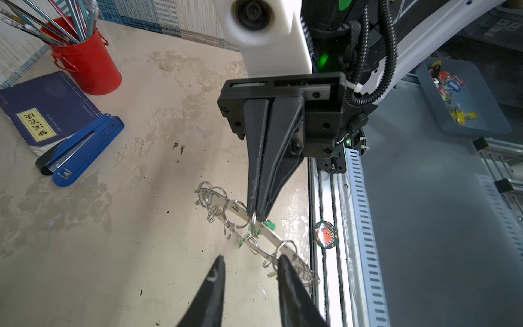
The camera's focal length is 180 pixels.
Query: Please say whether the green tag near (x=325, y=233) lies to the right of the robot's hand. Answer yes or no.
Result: Yes
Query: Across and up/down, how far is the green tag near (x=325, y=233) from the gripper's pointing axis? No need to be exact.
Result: Right: 15 centimeters, then down: 21 centimeters
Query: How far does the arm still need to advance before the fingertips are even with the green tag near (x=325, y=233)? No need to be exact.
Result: Approximately 20 centimeters
